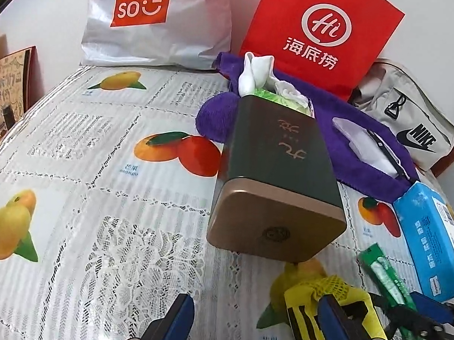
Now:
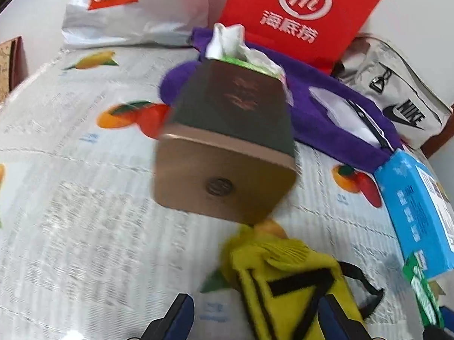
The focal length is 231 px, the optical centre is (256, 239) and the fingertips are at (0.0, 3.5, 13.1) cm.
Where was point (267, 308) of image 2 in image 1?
[315, 339]
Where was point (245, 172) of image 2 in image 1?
[301, 222]
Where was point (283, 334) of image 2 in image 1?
out of view
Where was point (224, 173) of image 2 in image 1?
[283, 223]
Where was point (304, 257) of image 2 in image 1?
[345, 293]
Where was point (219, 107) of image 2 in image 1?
[272, 156]
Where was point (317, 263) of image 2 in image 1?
[355, 298]
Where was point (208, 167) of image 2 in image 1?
[268, 217]
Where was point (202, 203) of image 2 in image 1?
[257, 247]
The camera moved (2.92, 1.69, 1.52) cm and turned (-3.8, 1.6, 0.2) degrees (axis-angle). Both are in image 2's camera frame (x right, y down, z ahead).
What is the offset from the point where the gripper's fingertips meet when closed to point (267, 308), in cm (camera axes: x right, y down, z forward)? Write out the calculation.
In image 1: (315, 339)
Lens distortion: too large to triangulate
Depth by eye ~ 12.8 cm
Right of the camera ~ 0.7 cm
Down from the camera ~ 4.0 cm
Offset = (right, down, depth) - fingertips = (0.7, 4.0, 12.8) - (0.0, 3.5, 13.1) = (0.7, 0.5, -0.3) cm
Between the fingers? yes
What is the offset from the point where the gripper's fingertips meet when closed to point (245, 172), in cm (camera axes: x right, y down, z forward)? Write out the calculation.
In image 1: (301, 222)
Lens distortion: small
Without the rotation = (301, 222) rotated by (3.8, -1.6, -0.2) degrees = (295, 206)
Shift in x = 295 - 245 = 50 px
Pixels from centre = 295 - 256 = 39 px
Depth = (focal length * move right - pixels from centre * move ahead) / shift = (231 * 2.92 - 39 * 1.52) / 50 = (674.52 - 59.28) / 50 = 615.24 / 50 = 12.3 cm
Right of the camera = (x - centre x) * depth / focal length = (245 - 256) * 12.3 / 231 = -0.6 cm
Down from the camera = (y - centre y) * depth / focal length = (172 - 239) * 12.3 / 231 = -3.6 cm
Offset = (right, down, depth) - fingertips = (-0.6, -3.6, 12.3) - (0.0, 3.5, 13.1) = (-0.6, -7.1, -0.8) cm
Between the fingers? no
